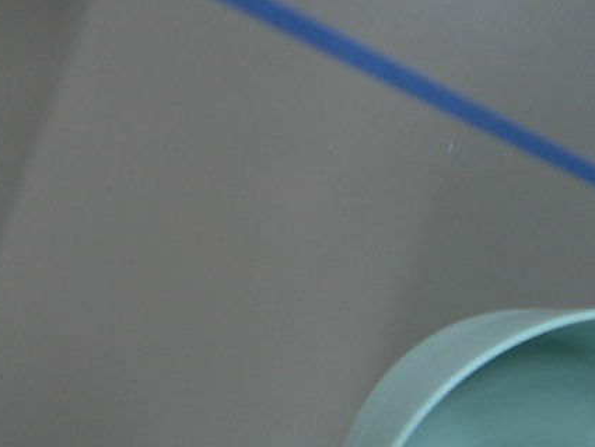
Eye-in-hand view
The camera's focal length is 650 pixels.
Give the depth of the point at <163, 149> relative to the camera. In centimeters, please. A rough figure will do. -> 25 cm.
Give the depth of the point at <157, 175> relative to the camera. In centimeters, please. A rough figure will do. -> 25 cm.
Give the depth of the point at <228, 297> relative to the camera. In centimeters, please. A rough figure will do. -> 27 cm.
